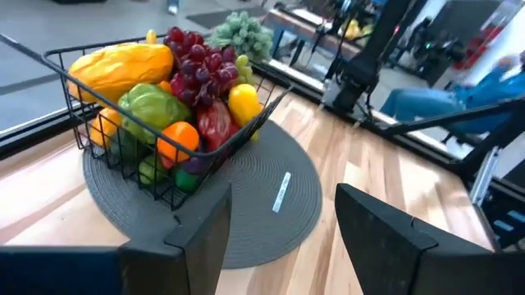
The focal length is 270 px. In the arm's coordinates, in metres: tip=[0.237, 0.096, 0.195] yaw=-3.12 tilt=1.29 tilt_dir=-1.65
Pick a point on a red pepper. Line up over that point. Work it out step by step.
Red pepper: at (217, 128)
Where the gripper would land: below the image
Error right in the image ≈ -0.034 m
Error up in the image ≈ 0.184 m
Image right, in the arm's axes = (cos(yaw), sin(yaw)) = (cos(-3.12), sin(-3.12)) = (-1.000, -0.022)
Image up, in the arm's axes = (-sin(yaw), cos(yaw)) = (0.022, -1.000)
Move = error right × image right + error up × image up = -0.034 × (-1.000, -0.022) + 0.184 × (0.022, -1.000) = (0.038, -0.183) m
Goal = tip + move = (0.237, 0.096) + (0.038, -0.183) = (0.275, -0.087) m
Length of the move = √(0.038² + (-0.183)²) = 0.187 m
Lined up before the move (within 0.02 m)? 0.187 ≥ 0.02, so no
